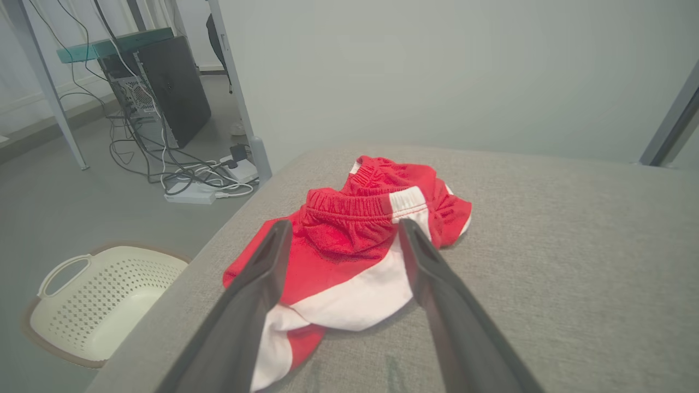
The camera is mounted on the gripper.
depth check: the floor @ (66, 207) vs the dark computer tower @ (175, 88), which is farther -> The dark computer tower is the farther one.
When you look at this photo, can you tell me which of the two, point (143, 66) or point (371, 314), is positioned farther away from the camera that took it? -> It's point (143, 66).
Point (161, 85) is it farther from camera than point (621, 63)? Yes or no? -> Yes.
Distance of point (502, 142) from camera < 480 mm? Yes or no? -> No.
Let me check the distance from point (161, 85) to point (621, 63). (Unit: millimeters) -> I'd say 1628 mm.
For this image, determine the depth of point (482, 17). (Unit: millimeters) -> It's about 488 mm away.
